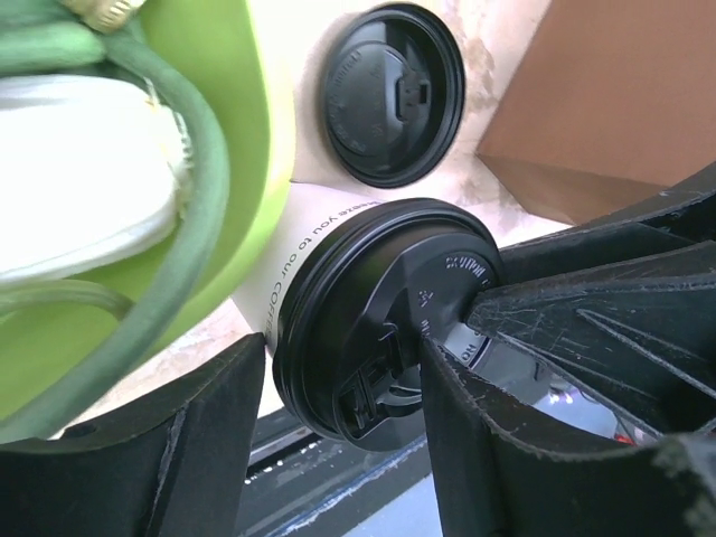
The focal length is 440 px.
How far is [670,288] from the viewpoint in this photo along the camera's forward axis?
0.122 meters

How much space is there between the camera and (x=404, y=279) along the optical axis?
0.123 m

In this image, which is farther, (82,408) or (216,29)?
(216,29)

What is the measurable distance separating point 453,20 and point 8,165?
0.245 metres

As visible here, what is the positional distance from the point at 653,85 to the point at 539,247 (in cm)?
13.7

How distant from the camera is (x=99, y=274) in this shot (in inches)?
5.06

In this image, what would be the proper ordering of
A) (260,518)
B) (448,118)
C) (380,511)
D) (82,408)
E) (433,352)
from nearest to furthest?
(82,408) < (433,352) < (448,118) < (260,518) < (380,511)

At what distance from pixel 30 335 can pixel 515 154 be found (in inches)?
10.13

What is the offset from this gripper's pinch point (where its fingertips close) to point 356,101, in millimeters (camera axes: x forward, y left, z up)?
(82, -3, 115)

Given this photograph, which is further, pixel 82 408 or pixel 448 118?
pixel 448 118

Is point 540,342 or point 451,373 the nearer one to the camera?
point 451,373

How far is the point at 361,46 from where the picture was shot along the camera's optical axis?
22.1 centimetres

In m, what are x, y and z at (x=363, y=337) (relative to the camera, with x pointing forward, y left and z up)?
(0.120, 0.001, -0.018)

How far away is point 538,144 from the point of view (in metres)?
0.261

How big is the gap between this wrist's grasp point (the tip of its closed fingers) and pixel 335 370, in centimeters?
3.0

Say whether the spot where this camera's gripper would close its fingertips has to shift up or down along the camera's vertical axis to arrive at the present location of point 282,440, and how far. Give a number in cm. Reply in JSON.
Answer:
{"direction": "down", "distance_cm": 8.7}

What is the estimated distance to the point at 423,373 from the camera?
0.131m

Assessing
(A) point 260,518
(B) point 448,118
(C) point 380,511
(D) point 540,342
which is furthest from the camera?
(C) point 380,511

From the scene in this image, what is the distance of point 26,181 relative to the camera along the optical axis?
104 millimetres

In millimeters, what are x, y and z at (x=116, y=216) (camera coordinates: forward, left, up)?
(114, 66, 15)

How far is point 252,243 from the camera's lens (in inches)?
5.29

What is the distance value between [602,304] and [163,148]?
137 millimetres

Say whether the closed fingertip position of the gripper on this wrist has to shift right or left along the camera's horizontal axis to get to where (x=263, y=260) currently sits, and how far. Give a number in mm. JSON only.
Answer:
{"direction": "left", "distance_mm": 26}

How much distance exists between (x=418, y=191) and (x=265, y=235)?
0.572 feet

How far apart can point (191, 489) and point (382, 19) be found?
22.0cm

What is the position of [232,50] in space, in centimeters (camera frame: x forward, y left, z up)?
(12.3, 3.8, 6.3)

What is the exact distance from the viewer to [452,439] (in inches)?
3.65
